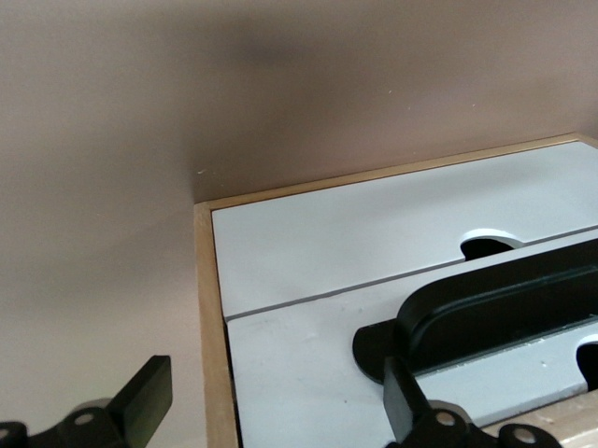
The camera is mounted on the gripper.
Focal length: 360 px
**Tell me how the hand must move, in its own frame, to be at the handle at <487, 307>.**
right by 9.6 cm, up by 2.5 cm, forward by 0.4 cm

